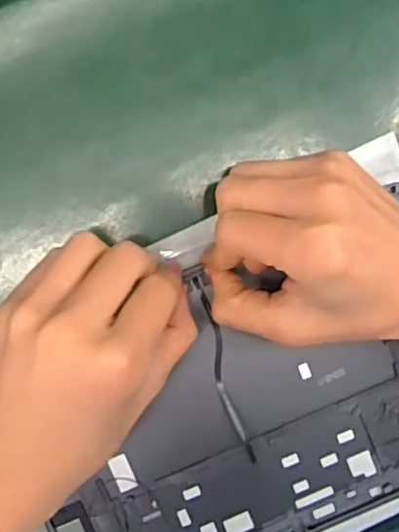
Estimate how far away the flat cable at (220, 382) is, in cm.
32.2
